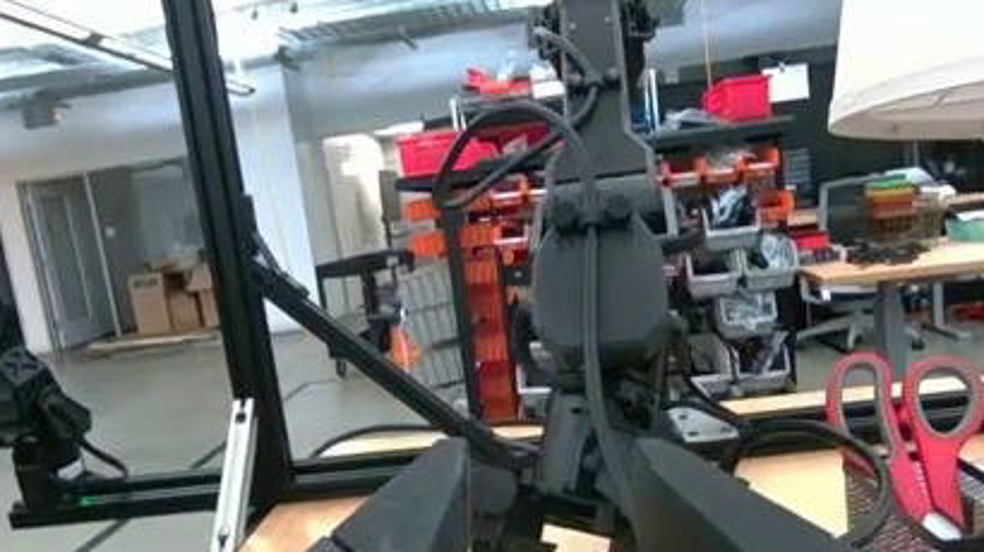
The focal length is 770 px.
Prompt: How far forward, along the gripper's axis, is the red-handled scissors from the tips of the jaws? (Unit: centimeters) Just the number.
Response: 23

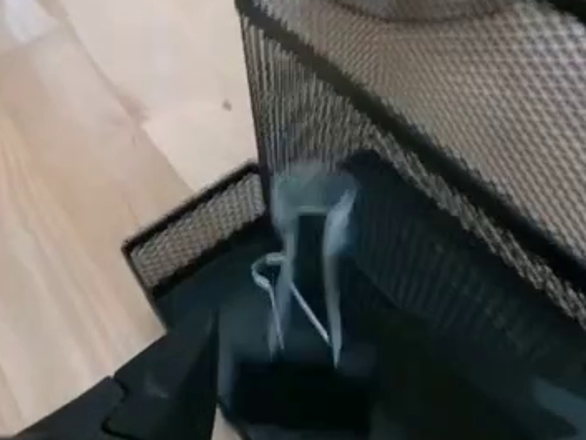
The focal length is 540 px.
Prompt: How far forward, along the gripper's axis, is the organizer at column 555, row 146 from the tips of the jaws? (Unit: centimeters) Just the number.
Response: 12

